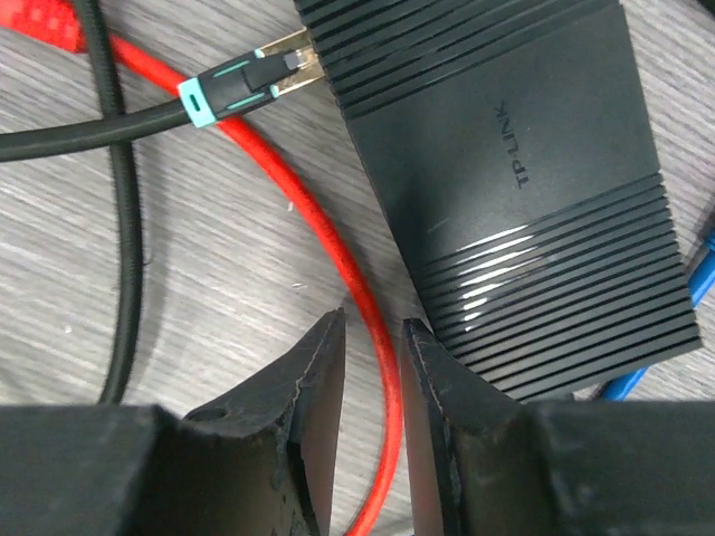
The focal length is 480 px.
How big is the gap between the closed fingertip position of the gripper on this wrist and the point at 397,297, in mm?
13

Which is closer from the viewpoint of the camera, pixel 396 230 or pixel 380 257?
pixel 396 230

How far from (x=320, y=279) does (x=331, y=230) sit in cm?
1.8

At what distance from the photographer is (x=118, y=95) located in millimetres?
129

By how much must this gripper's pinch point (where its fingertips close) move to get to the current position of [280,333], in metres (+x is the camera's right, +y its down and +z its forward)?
(-0.028, 0.004, 0.009)

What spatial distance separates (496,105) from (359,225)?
0.06 metres

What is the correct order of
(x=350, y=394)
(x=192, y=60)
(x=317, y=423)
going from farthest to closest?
(x=350, y=394) > (x=192, y=60) > (x=317, y=423)

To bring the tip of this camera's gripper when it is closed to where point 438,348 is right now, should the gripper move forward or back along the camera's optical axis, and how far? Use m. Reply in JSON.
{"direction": "back", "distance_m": 0.040}

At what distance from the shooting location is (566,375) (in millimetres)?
124

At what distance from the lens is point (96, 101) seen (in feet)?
0.45

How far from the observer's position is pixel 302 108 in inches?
5.34

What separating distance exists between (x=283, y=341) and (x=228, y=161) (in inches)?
2.33

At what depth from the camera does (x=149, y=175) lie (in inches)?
5.66

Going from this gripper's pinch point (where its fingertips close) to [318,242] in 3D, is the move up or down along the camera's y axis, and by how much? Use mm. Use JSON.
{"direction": "up", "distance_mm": 25}

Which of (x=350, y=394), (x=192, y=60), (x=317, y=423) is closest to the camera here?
(x=317, y=423)

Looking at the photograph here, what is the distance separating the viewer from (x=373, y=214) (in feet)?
0.47

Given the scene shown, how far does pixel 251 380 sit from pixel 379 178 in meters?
0.05

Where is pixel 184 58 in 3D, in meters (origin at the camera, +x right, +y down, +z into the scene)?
(-0.047, -0.057, 0.133)

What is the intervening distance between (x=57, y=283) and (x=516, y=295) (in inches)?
5.49

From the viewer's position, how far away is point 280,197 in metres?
0.14

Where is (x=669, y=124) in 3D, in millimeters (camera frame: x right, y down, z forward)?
(89, -41, 132)

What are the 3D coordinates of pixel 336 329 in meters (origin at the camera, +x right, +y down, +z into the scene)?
(-0.006, 0.017, 0.134)

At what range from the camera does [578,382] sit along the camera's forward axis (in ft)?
0.41

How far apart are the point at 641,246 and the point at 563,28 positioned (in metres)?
0.05

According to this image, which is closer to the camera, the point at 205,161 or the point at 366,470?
the point at 205,161

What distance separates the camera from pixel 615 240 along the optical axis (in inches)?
4.49

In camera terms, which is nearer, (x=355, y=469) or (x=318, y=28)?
(x=318, y=28)
